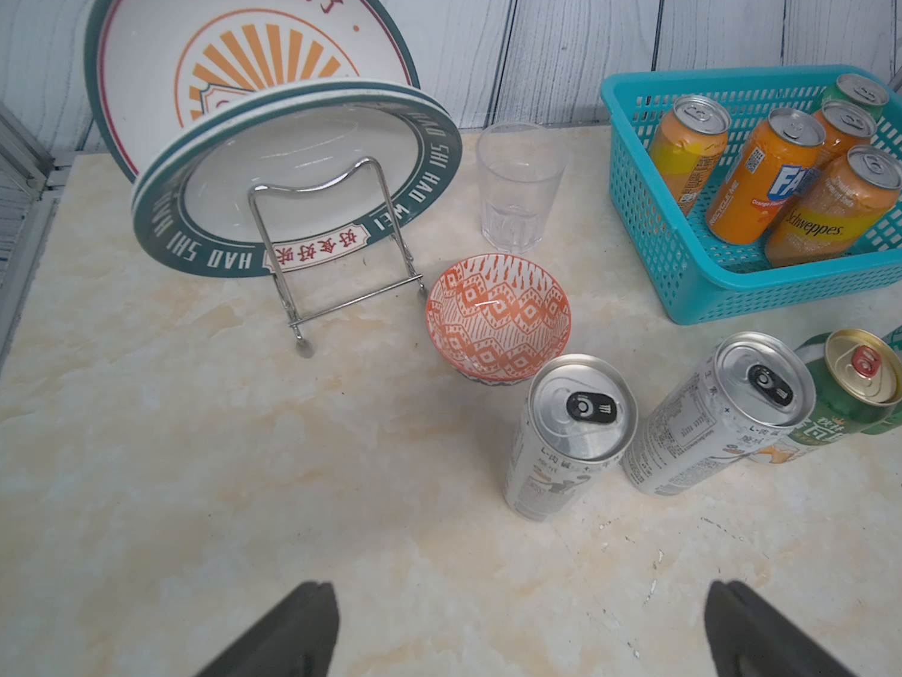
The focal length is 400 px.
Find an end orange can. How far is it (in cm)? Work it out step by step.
Pixel: (781, 149)
Edges: (739, 158), (792, 195)
Size in pixels = √((792 − 739)² + (195 − 158)²) = 65 px
True size ≈ 5.9 cm
Distance from the camera = focal length × true size ÷ size in pixels = 400 × 5.9 ÷ 65 = 36.3 cm
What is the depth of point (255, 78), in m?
0.259
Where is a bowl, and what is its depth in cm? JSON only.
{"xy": [497, 304], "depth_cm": 36.5}
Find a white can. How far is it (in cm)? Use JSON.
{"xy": [745, 399], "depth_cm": 20.5}
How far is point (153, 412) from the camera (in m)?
0.307
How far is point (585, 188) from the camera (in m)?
0.478
